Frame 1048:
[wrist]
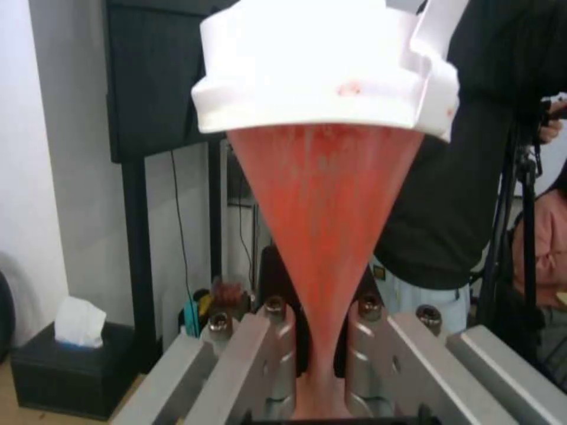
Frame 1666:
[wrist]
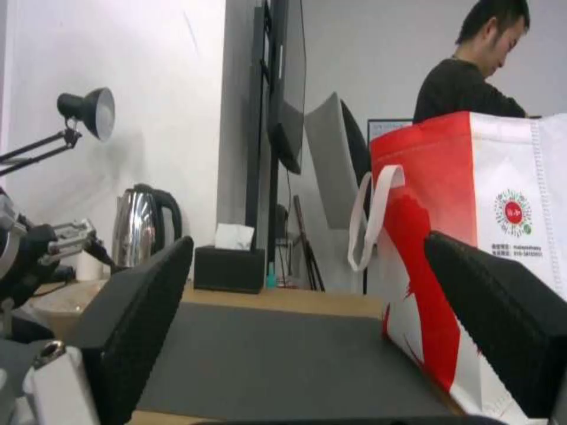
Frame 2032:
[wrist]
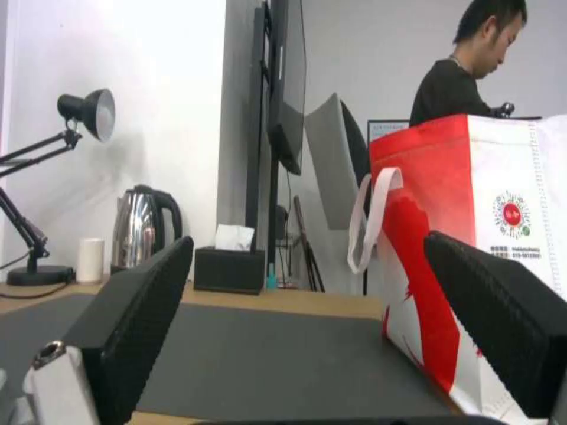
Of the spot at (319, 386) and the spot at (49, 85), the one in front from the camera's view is the spot at (319, 386).
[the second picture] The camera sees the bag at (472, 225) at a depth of 33.9 centimetres.
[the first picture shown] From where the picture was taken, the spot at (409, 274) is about 81.8 centimetres away.
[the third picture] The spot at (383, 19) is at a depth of 315.9 centimetres.
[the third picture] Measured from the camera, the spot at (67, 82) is 105.6 centimetres away.
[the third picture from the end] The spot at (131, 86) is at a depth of 52.1 centimetres.
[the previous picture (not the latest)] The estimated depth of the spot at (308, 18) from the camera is 329.7 centimetres.
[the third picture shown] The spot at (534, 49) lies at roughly 291.6 centimetres from the camera.
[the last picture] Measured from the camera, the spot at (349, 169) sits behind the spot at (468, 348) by 144.9 centimetres.
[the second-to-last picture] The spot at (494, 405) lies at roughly 31.8 centimetres from the camera.
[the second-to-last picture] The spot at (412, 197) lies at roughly 38.6 centimetres from the camera.
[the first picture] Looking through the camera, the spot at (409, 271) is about 81.5 centimetres away.
